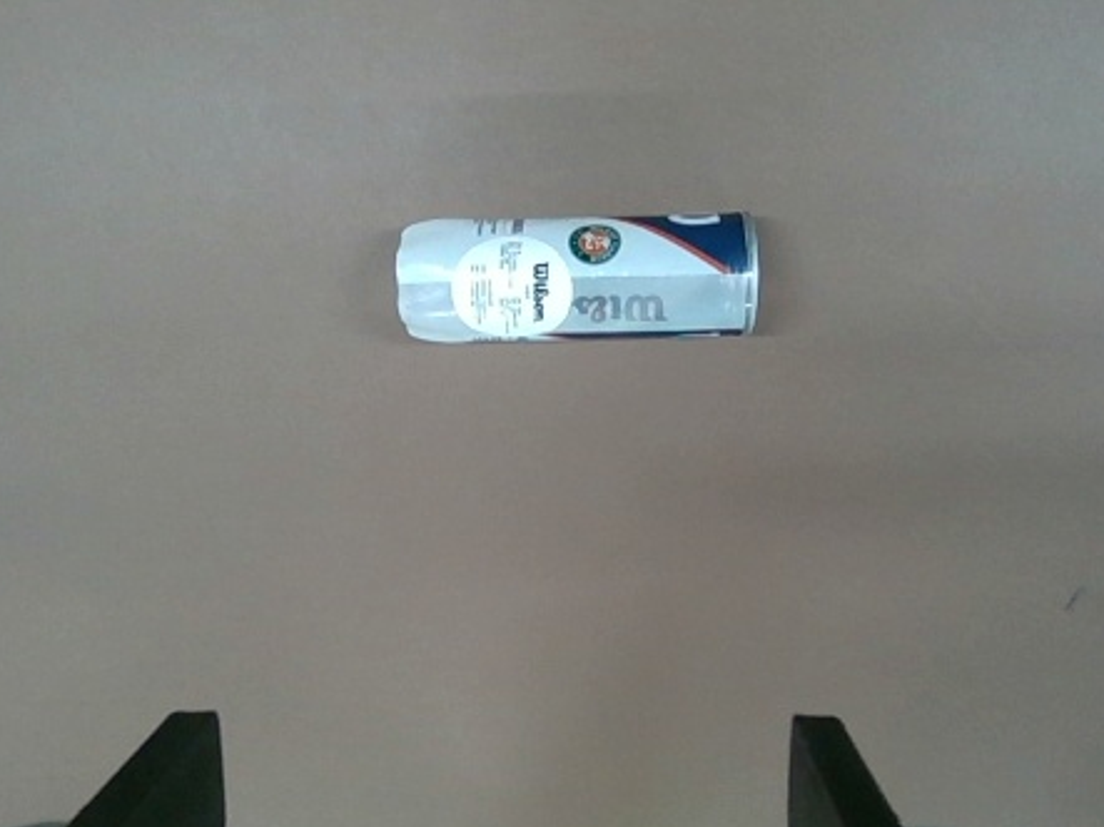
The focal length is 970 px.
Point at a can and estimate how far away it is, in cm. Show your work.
Pixel: (671, 272)
Edge pixels: (397, 282), (758, 273)
Size in pixels = sqrt((758 - 397)**2 + (282 - 273)**2) = 361 px
Actual size ~ 20.5 cm
Depth = focal length * actual size / size in pixels = 970 * 20.5 / 361 = 55.1 cm
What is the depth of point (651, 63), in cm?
60.1
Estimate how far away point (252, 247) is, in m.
0.63
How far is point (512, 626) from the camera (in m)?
0.68
